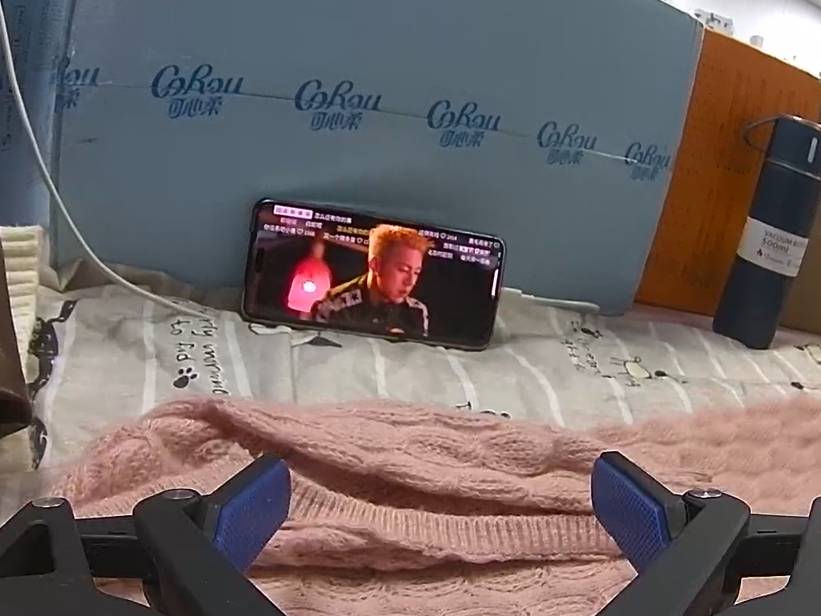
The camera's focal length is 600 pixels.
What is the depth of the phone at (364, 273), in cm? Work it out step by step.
Actual size ~ 16.0 cm
Endpoints: (247, 259), (499, 291)
Size in pixels = sqrt((499 - 247)**2 + (291 - 259)**2) = 254 px
Depth = focal length * actual size / size in pixels = 600 * 16.0 / 254 = 37.8 cm
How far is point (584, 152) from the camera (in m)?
0.431
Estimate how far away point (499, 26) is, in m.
0.364
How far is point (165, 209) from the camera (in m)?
0.324
